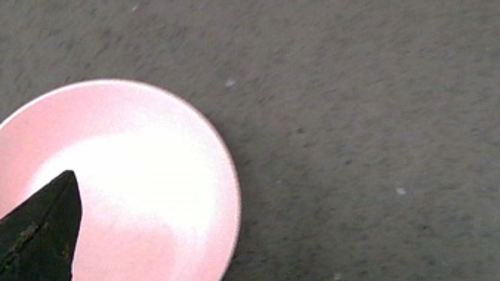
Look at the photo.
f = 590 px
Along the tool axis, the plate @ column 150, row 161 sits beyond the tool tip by 16 centimetres.
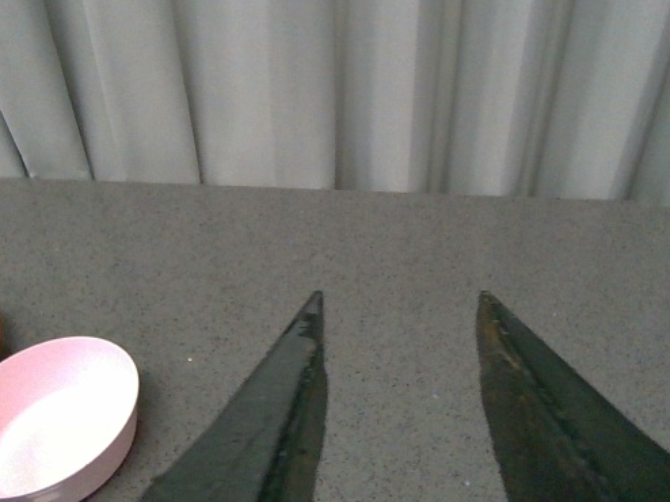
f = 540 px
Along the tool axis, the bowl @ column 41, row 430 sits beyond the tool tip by 17 centimetres.
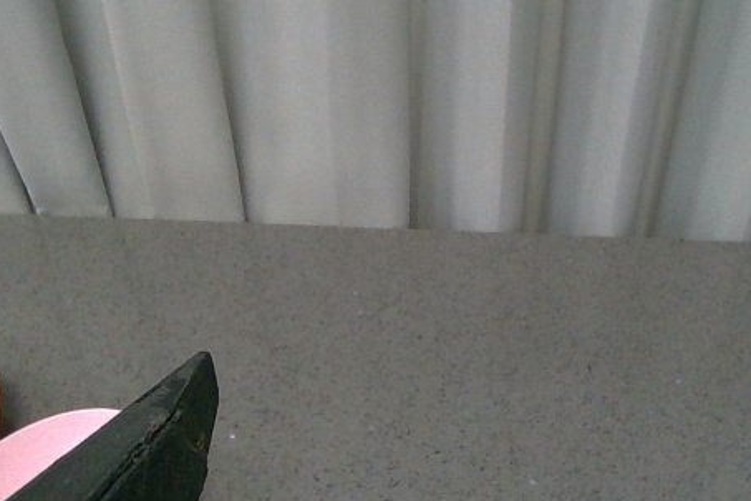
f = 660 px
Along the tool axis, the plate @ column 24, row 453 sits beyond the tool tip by 19 centimetres.
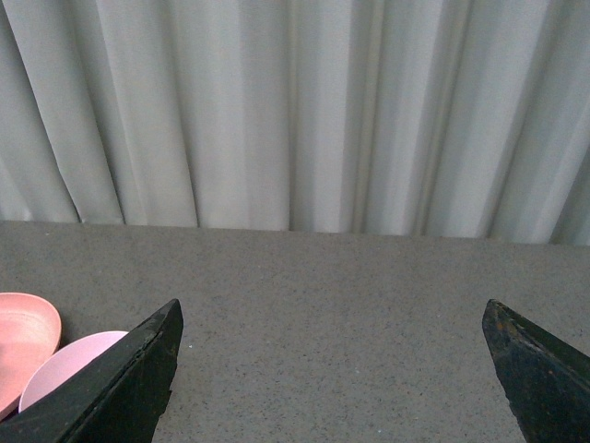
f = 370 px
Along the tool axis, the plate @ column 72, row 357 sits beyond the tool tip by 19 centimetres.
